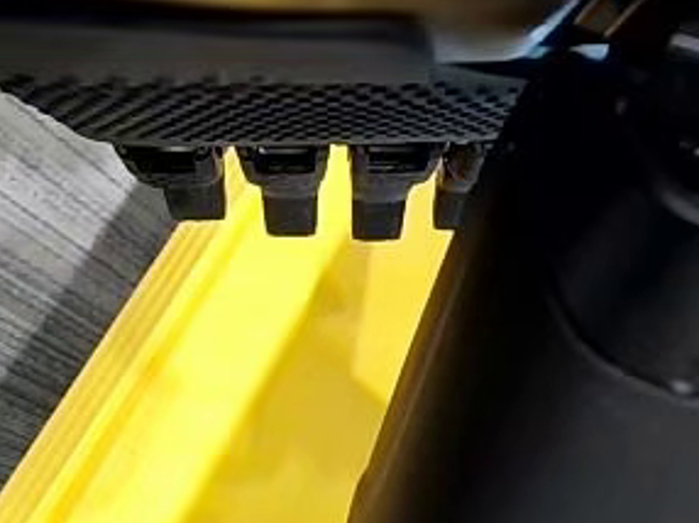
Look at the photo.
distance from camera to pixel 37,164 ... 23.1in.
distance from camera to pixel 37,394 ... 24.2in.
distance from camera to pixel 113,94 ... 3.2in.
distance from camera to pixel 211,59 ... 2.5in.
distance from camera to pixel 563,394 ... 2.4in.
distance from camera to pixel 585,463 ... 2.4in.
